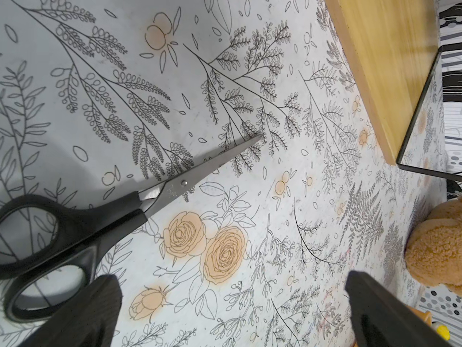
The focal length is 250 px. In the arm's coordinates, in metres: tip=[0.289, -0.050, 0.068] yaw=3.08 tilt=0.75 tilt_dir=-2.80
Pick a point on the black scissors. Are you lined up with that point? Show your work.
Black scissors: at (91, 229)
Going straight down, the gripper lands at: (161, 224)
Offset right in the image ≈ -0.035 m
Offset up in the image ≈ 0.013 m, ignoring height (the point only appears below the landing spot because of the viewpoint)
Image right, in the arm's axes = (cos(yaw), sin(yaw)) = (cos(3.08), sin(3.08)) = (-0.998, 0.062)
Image up, in the arm's axes = (-sin(yaw), cos(yaw)) = (-0.062, -0.998)
Move = offset right · image right + offset up · image up = -0.035 · (-0.998, 0.062) + 0.013 · (-0.062, -0.998) = (0.034, -0.015) m
Goal = tip + move = (0.289, -0.050) + (0.034, -0.015) = (0.323, -0.065) m
Distance to move = √(0.034² + (-0.015)²) = 0.037 m
Lined up (within 0.02 m)? 0.037 ≥ 0.02, so no
